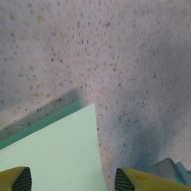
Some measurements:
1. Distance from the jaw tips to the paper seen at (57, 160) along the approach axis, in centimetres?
It's 4.5 centimetres.
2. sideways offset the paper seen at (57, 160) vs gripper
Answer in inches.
Close to 0.5 inches left.
